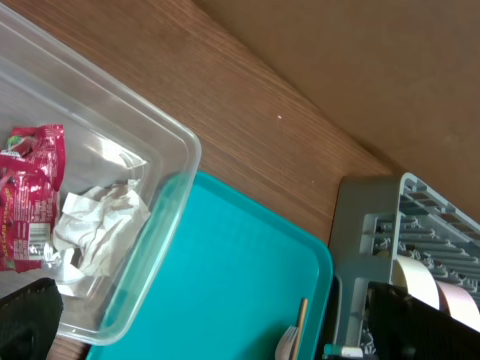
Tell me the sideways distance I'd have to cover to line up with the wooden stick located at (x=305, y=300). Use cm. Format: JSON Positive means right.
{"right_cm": 13.0}

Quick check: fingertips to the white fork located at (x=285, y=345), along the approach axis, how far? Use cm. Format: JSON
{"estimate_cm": 22.4}

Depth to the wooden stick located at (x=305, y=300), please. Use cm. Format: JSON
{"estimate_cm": 47.1}

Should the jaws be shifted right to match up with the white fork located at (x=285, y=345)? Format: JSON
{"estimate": true}

